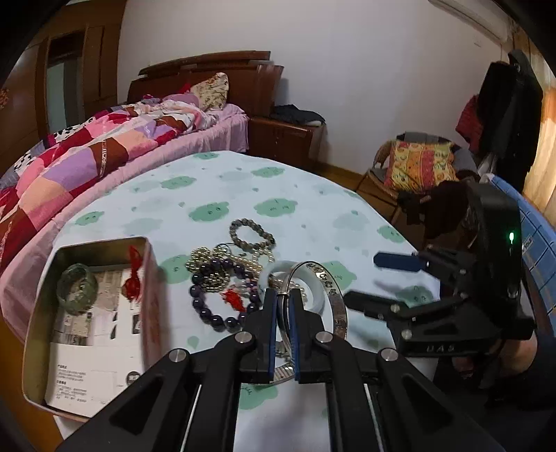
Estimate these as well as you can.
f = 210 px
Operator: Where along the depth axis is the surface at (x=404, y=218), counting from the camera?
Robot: 89.3 centimeters
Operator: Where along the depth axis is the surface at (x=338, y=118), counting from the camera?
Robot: 158.7 centimeters
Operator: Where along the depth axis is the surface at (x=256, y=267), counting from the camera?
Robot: 25.0 centimeters
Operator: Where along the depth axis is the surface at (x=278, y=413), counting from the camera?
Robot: 13.3 centimeters
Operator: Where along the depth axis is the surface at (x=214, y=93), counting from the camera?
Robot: 138.6 centimeters
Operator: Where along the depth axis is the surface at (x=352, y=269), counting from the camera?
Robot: 26.3 centimeters
